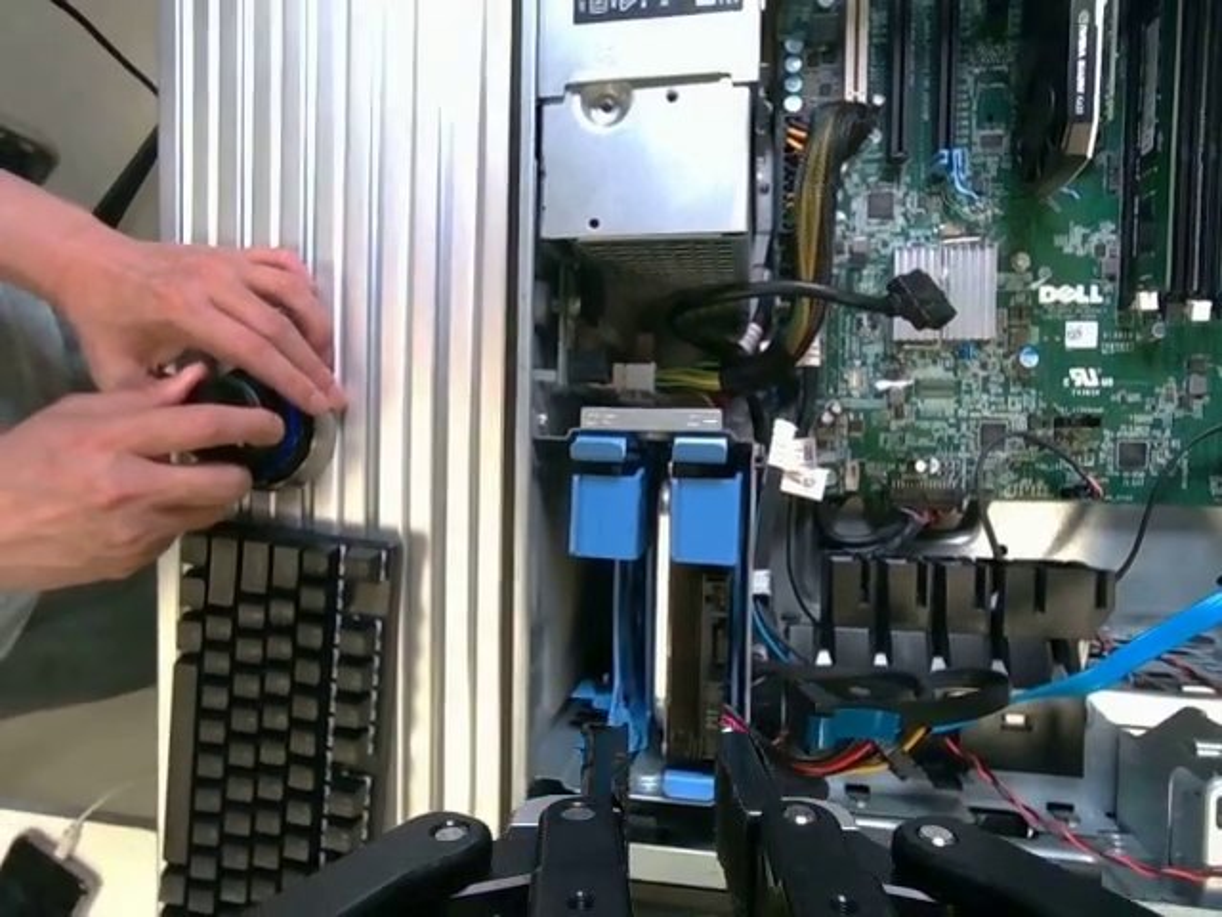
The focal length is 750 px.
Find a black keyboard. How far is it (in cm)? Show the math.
Position in the image: (281, 667)
Edges: (172, 716), (385, 731)
Apparent span = √((385 − 172)² + (731 − 716)²) = 214 px
Actual span ≈ 12.1 cm
Distance = focal length × actual span / apparent span = 750 × 12.1 / 214 = 42.4 cm
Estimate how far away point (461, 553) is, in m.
0.418
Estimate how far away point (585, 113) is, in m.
0.228
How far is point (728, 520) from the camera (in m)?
0.230
